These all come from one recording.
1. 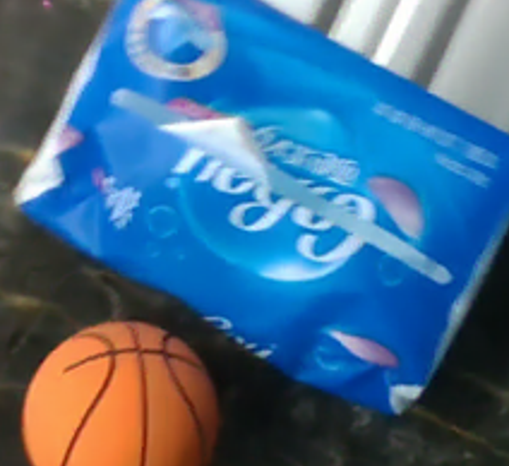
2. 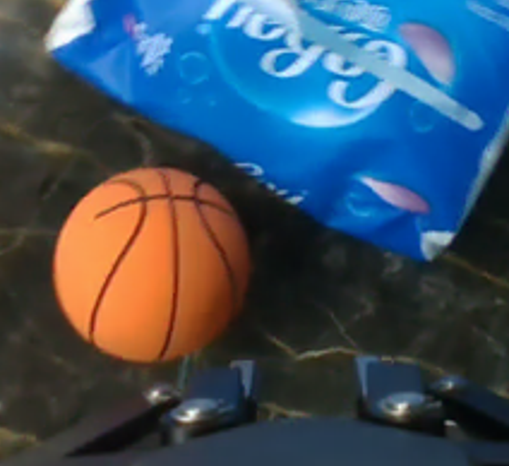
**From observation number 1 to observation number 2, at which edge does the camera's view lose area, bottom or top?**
top

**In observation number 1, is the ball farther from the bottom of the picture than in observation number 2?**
no

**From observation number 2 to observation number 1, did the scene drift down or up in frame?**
down

